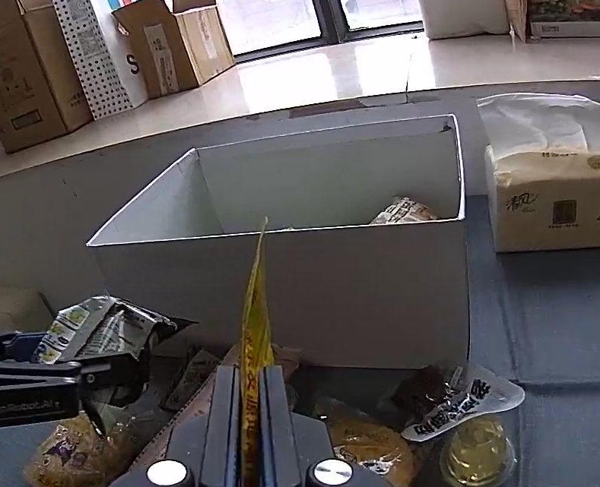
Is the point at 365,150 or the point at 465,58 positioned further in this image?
the point at 465,58

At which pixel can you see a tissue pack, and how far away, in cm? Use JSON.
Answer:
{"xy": [557, 199], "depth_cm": 37.0}

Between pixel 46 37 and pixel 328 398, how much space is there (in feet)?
2.890

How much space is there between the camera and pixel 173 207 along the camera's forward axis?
473mm

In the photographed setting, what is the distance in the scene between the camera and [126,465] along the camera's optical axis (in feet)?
0.940

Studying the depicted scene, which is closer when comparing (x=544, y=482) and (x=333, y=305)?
(x=544, y=482)

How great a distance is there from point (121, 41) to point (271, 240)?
0.778 meters

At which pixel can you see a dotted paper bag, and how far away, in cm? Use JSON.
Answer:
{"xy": [93, 24], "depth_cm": 79.6}

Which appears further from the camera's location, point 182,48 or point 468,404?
point 182,48

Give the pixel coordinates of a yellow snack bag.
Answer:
(256, 313)

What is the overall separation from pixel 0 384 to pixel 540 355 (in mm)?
338

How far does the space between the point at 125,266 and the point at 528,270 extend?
34.5 cm

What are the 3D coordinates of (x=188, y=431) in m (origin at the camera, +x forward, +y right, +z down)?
(0.087, -0.022, 0.038)

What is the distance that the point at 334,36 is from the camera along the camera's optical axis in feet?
3.253

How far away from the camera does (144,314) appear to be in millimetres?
290

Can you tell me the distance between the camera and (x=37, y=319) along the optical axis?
852 millimetres

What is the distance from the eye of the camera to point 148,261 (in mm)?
337

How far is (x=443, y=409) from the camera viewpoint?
258mm

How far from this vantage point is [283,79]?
72.2 centimetres

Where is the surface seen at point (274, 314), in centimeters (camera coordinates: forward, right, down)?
(33.2, -1.8, 5.1)
